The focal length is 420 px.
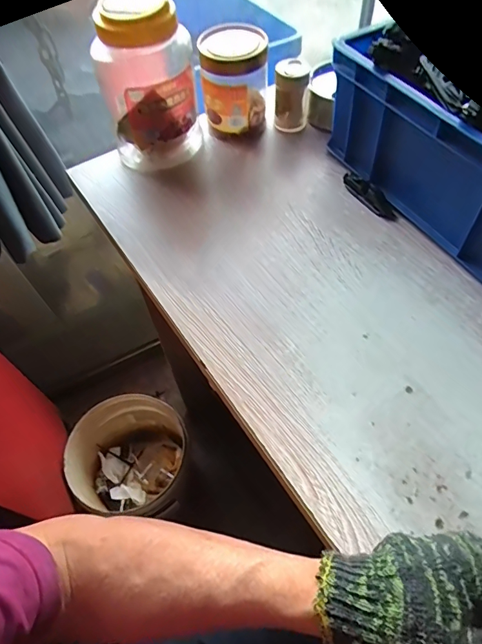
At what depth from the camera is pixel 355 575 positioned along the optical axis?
0.812 ft

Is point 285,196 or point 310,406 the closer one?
point 310,406

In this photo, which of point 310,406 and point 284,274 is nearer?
point 310,406

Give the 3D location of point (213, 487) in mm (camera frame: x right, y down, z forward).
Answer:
(-58, 347, 863)

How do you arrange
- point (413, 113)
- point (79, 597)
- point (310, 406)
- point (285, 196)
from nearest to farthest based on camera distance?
point (79, 597) → point (310, 406) → point (413, 113) → point (285, 196)

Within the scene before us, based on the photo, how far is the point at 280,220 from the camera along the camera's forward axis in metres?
0.508

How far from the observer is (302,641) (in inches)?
16.95

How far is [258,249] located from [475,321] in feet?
0.770

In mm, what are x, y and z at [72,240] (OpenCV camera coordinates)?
(-454, -216, 1163)

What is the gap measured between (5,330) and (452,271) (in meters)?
1.148

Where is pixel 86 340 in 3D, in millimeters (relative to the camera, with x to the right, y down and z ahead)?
(-526, 64, 1441)

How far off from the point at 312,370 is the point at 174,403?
3.103ft

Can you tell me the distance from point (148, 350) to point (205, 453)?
1.406 feet

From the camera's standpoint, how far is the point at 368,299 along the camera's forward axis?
0.439 meters

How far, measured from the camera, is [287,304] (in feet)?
1.438

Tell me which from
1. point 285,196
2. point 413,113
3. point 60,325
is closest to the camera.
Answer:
point 413,113

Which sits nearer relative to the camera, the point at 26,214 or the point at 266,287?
the point at 266,287

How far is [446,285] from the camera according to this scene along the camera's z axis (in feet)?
1.456

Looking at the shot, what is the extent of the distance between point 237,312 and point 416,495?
23.4cm

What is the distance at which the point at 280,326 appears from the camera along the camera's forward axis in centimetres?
42.5

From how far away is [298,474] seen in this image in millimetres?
340

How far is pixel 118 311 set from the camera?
1455 millimetres

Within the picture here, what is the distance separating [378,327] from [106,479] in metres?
0.805
